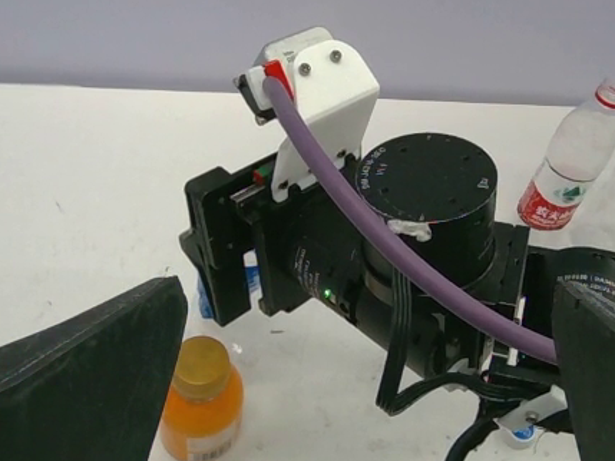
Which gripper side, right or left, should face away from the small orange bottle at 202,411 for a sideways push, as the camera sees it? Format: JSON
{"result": "right"}
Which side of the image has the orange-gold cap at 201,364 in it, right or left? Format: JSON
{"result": "left"}
